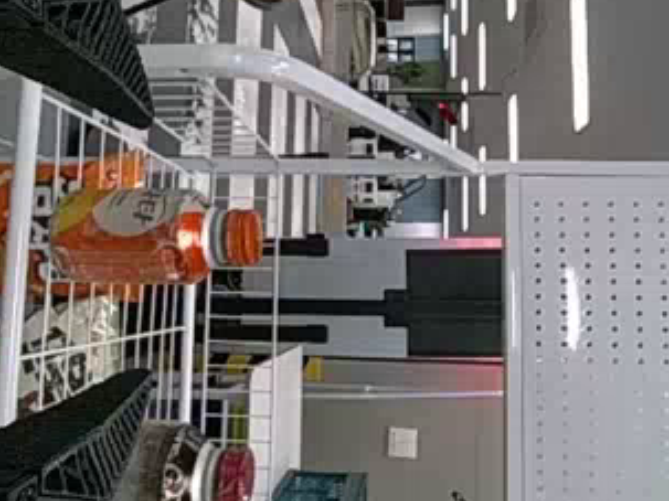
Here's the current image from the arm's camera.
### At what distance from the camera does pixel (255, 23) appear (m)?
3.488m

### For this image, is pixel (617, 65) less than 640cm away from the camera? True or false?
true

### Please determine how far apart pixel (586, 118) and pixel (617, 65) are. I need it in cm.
46.1cm

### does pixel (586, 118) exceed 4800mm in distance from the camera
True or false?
false

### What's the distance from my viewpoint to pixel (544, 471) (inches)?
18.5in

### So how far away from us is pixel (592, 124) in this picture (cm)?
369.5cm

